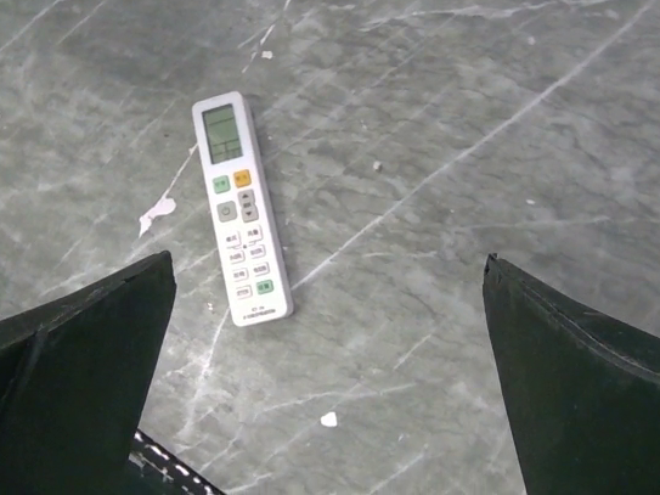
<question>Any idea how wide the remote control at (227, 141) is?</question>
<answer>4cm</answer>
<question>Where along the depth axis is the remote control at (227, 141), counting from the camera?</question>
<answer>34cm</answer>
